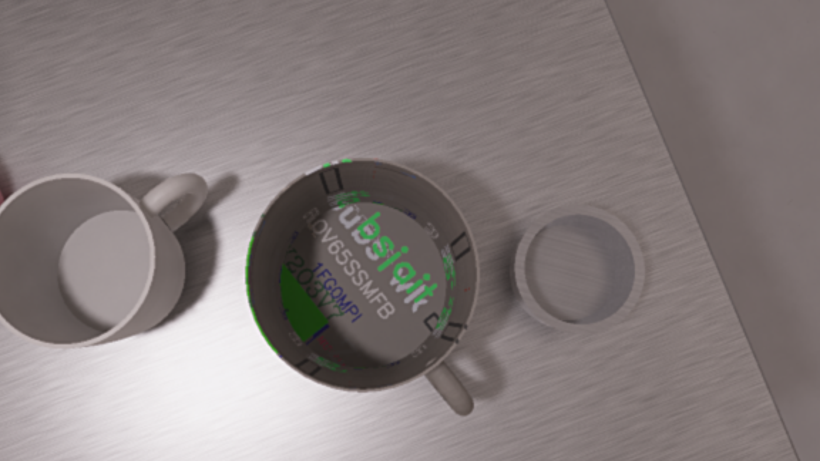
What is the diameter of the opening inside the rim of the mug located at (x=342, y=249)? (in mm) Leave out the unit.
97

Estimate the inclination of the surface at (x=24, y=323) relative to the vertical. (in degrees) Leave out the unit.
1

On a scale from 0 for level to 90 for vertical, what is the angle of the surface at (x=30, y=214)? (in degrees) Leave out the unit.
88

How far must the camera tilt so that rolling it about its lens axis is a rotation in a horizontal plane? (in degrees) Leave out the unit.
7

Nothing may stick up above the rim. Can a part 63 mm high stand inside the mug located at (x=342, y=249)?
yes

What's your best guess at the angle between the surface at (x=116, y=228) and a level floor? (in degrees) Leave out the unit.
0

